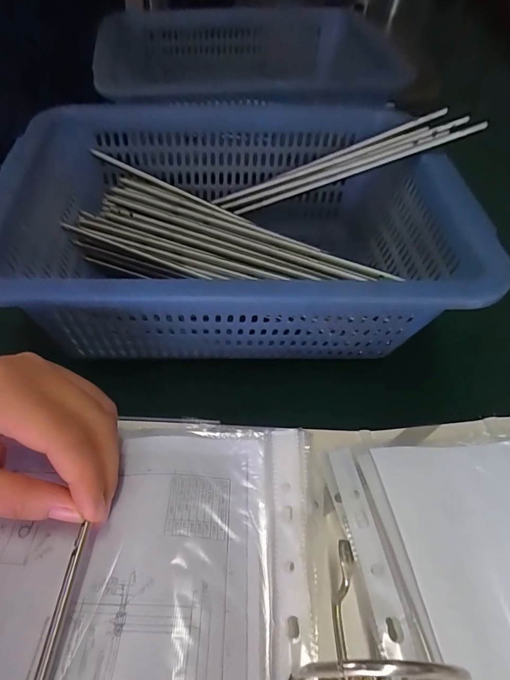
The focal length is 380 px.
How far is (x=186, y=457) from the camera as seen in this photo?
0.20 metres

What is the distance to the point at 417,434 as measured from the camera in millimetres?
238

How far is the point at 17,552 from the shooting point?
152mm

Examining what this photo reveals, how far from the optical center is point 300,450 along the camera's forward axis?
0.20m

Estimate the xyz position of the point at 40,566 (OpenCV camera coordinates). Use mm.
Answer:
(-98, 104, 148)

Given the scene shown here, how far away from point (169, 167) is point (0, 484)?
0.993 feet

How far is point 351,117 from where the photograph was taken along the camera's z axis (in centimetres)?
36.1

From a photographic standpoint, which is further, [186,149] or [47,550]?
[186,149]

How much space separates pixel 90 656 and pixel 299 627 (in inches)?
3.37

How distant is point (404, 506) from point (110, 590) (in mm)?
150

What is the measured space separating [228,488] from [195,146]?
29.0 centimetres

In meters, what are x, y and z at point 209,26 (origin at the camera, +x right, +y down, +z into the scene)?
(-0.057, -0.339, 0.496)

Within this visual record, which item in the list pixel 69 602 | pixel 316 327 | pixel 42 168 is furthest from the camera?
pixel 42 168

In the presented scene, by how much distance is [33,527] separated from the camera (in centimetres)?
16.1

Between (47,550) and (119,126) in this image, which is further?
(119,126)

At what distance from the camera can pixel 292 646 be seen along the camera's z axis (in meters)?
0.14

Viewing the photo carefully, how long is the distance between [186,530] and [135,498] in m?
0.03

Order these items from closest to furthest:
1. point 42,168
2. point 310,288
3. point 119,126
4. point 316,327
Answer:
point 310,288 < point 316,327 < point 42,168 < point 119,126

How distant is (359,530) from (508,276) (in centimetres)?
15.8

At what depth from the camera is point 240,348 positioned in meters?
0.27

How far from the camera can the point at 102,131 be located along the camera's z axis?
338 millimetres

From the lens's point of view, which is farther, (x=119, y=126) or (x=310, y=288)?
(x=119, y=126)

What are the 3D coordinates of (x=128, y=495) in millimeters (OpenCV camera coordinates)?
(-66, 81, 178)
